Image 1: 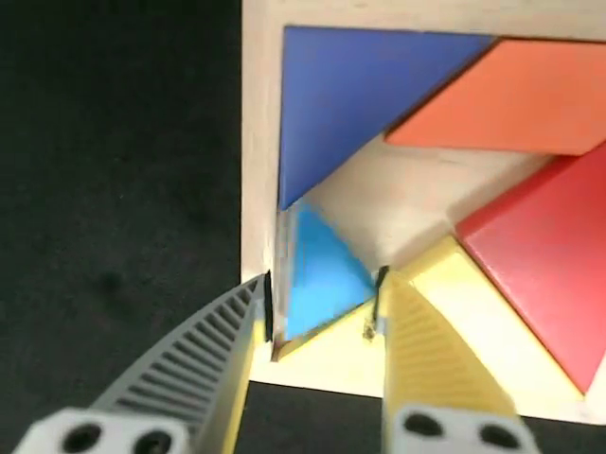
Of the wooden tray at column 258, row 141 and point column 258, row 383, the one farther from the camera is point column 258, row 383.
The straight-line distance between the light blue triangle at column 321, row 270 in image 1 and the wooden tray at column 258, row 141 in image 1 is 1.7 inches.
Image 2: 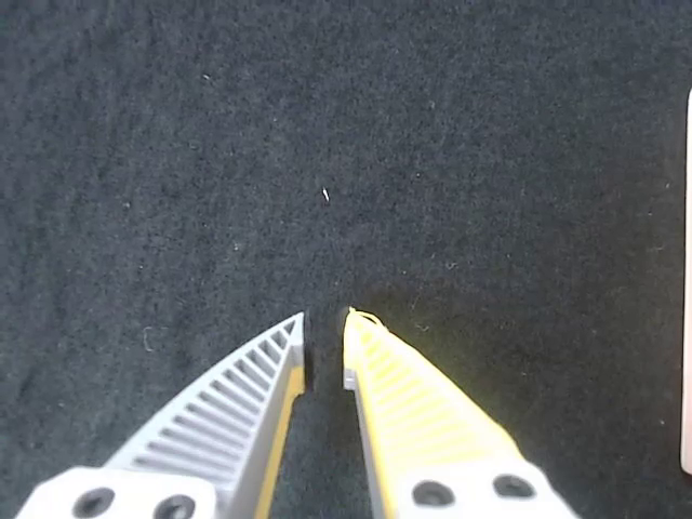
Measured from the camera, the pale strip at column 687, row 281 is 6.0 inches away.
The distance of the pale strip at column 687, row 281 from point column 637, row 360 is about 1.1 inches.
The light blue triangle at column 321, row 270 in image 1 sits 5.1 inches from the camera.
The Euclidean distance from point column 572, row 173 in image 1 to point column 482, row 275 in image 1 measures 1.4 inches.
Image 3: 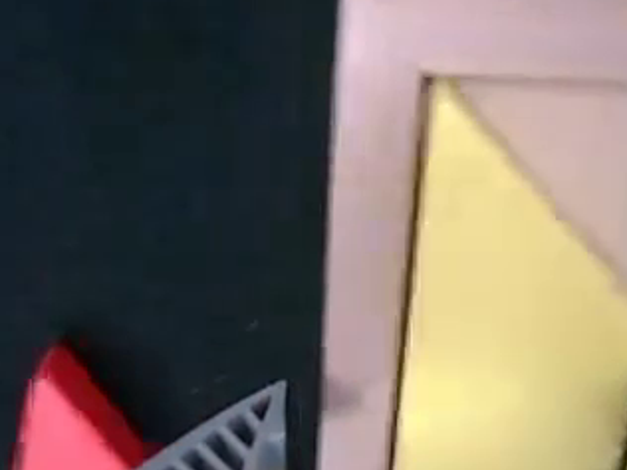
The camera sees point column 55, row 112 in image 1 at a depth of 4.7 inches.
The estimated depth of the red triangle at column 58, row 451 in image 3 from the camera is 5.1 inches.
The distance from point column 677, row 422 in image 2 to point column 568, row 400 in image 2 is 1.3 inches.
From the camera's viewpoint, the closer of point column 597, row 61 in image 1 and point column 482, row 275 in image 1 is point column 597, row 61 in image 1.
